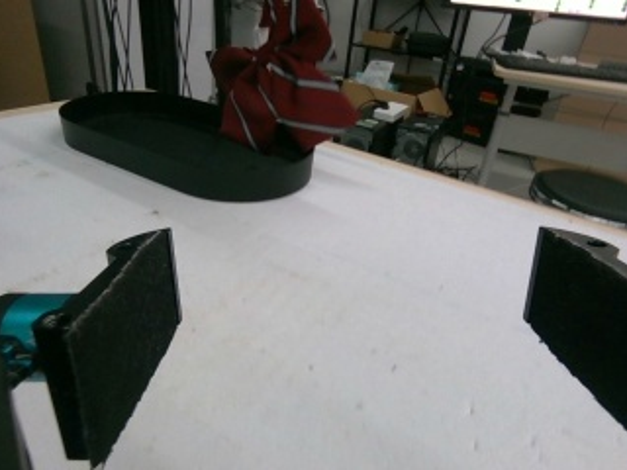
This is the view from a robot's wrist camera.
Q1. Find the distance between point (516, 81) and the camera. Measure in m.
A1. Roughly 1.290 metres.

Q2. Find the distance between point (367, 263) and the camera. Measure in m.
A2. Roughly 0.310 metres.

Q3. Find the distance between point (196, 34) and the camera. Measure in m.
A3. Roughly 2.233 metres.

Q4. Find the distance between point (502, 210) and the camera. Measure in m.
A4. Roughly 0.416 metres.

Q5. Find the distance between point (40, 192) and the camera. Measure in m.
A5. Roughly 0.350 metres.

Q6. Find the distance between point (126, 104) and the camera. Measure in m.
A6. Roughly 0.537 metres.

